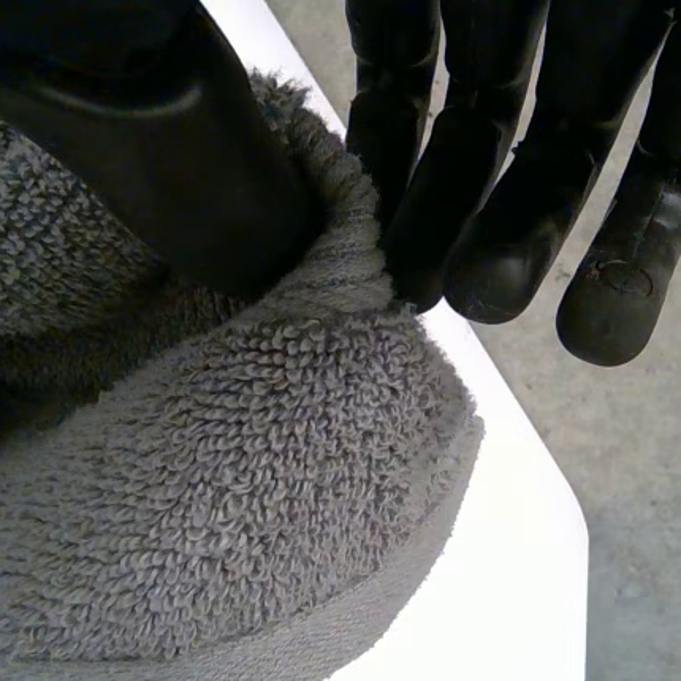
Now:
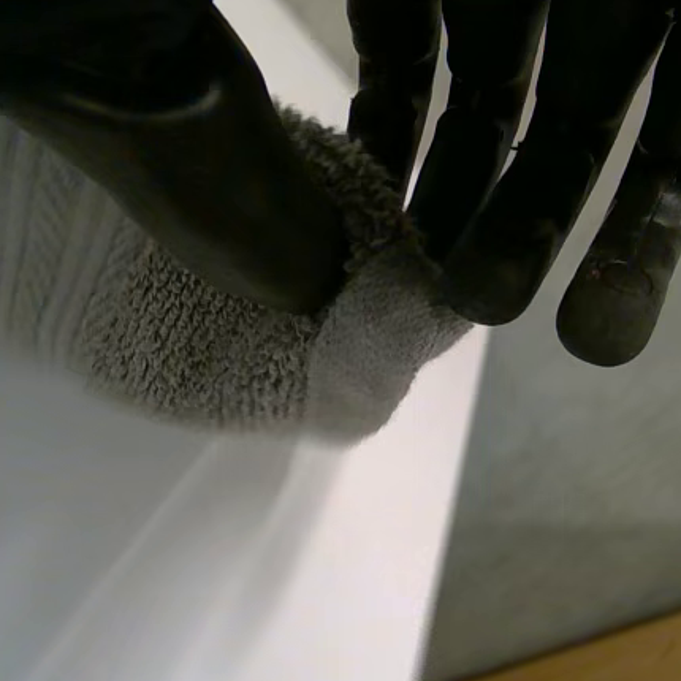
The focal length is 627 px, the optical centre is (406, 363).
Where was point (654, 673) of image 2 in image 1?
out of view
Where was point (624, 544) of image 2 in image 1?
out of view
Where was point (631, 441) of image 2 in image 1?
out of view
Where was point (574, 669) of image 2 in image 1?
out of view
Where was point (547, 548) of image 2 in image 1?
out of view
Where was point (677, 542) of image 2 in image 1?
out of view
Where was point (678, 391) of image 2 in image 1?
out of view
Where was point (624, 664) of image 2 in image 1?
out of view
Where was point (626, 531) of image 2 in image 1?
out of view
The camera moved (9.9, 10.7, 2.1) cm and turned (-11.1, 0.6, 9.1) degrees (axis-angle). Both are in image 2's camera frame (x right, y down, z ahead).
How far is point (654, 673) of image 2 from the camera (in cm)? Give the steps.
In image 1: out of view, so can't triangulate
Depth by eye ≈ 80.0 cm
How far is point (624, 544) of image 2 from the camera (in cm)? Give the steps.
In image 1: out of view, so can't triangulate
Depth by eye ≈ 84.1 cm
